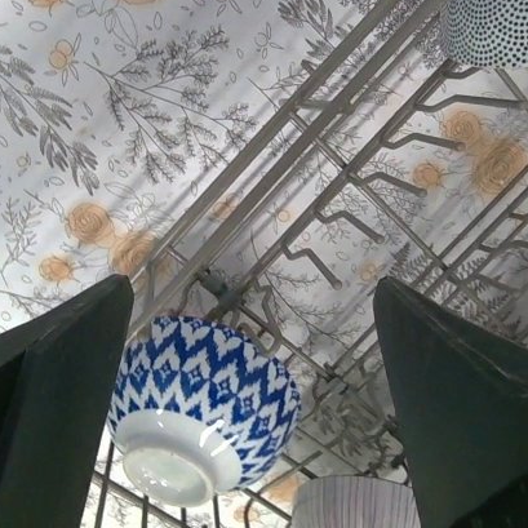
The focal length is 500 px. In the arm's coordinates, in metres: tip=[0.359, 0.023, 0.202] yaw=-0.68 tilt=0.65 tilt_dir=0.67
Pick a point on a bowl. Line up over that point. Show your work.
Bowl: at (204, 408)
Where the gripper would land: (209, 182)
Offset right in the image: about -0.012 m
Offset up in the image: about -0.091 m
Image right, in the arm's axes = (cos(yaw), sin(yaw)) = (cos(-0.68), sin(-0.68)) = (0.778, -0.629)
Image up, in the arm's axes = (-sin(yaw), cos(yaw)) = (0.629, 0.778)
Move = offset right * image right + offset up * image up = -0.012 * (0.778, -0.629) + (-0.091) * (0.629, 0.778) = (-0.067, -0.063) m
New position = tip + move = (0.359, 0.023) + (-0.067, -0.063) = (0.292, -0.040) m
Distance to move = sqrt((-0.067)^2 + (-0.063)^2) = 0.092 m
Lined up before moving (within 0.02 m)? 0.092 >= 0.02, so no
